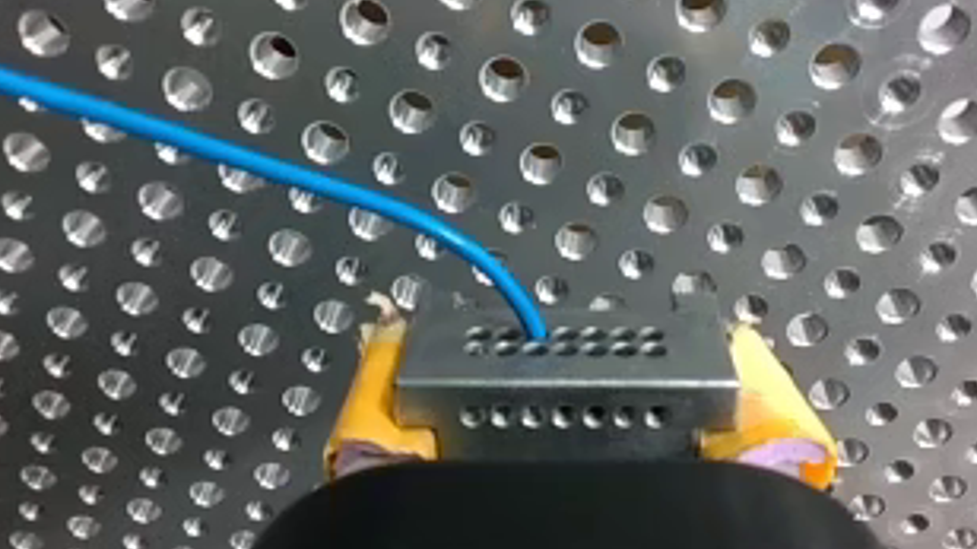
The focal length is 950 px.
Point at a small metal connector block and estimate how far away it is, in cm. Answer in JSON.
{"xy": [604, 391], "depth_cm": 10.9}
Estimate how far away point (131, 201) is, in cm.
20.6
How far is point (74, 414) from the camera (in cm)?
24.0
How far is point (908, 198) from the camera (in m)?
0.196
